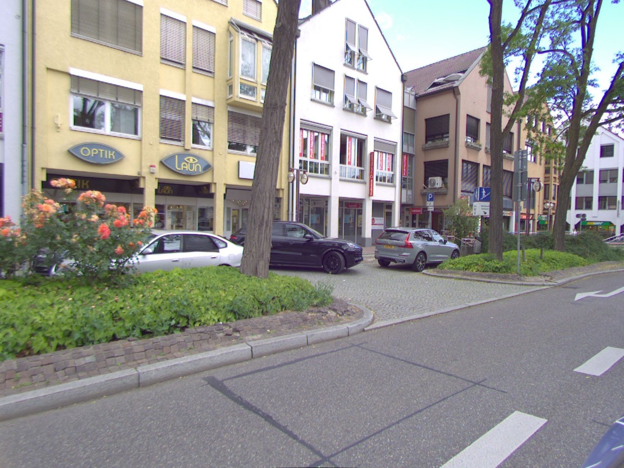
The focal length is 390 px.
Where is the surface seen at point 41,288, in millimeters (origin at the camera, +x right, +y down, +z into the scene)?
(-3514, 682, 5082)

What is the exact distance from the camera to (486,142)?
30297 millimetres

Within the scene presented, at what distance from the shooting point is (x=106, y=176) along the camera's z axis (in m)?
17.2

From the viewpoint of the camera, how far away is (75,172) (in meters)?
15.8

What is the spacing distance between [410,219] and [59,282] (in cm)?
3014

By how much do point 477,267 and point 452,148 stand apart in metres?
17.6

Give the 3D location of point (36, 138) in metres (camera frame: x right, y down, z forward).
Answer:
(-9.82, -3.29, 13.89)

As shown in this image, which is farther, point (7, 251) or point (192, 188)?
point (192, 188)

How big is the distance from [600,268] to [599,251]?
4980mm

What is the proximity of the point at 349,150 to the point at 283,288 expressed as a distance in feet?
62.7

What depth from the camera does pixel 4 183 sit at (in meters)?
13.4

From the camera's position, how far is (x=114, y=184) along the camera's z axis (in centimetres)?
1775

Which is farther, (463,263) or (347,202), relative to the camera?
(347,202)

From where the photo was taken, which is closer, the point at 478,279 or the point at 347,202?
the point at 478,279

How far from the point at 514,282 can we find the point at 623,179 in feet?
166

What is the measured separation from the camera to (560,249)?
1661cm

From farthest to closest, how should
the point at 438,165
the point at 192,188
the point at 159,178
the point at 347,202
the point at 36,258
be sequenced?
1. the point at 438,165
2. the point at 347,202
3. the point at 192,188
4. the point at 159,178
5. the point at 36,258

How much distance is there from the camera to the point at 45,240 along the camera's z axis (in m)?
5.10

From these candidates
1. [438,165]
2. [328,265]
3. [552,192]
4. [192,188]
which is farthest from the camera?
[552,192]

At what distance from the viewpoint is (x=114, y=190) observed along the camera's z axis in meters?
17.9

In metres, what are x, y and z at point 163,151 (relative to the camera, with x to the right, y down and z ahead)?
(-6.47, -3.47, 16.89)

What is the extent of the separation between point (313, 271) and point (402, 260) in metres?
3.63

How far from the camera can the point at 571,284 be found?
37.5 ft
